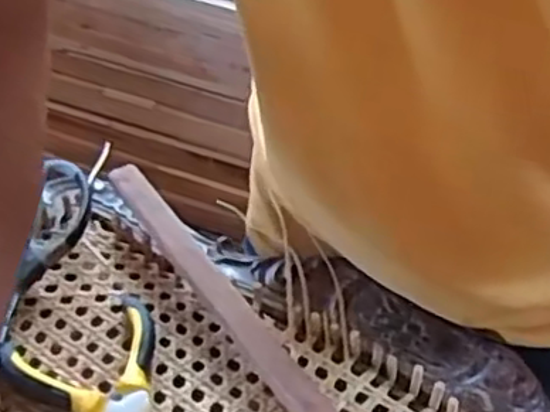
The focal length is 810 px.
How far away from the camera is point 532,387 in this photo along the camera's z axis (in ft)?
1.497

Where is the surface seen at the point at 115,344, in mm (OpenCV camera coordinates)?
(-89, 78, 470)

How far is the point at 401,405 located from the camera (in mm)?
443

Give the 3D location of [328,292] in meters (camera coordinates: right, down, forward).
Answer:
(0.034, 0.054, 0.508)

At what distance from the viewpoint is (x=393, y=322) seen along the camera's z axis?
0.492 meters

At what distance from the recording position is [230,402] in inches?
17.32

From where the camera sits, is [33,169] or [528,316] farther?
[528,316]

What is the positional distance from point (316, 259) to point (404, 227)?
0.492 ft

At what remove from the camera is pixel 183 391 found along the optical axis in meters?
0.445

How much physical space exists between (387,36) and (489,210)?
11.1cm

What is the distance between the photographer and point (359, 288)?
515 mm

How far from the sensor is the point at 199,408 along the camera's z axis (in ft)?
1.432

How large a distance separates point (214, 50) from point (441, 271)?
1.088m

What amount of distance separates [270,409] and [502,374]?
0.139m

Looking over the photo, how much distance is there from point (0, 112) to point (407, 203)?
0.564 feet

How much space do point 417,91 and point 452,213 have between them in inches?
3.25

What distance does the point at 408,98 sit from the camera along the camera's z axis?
11.91 inches

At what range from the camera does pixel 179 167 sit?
4.802 feet

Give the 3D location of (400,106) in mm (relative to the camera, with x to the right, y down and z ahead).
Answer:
(48, -38, 307)

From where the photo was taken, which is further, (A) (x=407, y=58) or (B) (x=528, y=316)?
(B) (x=528, y=316)
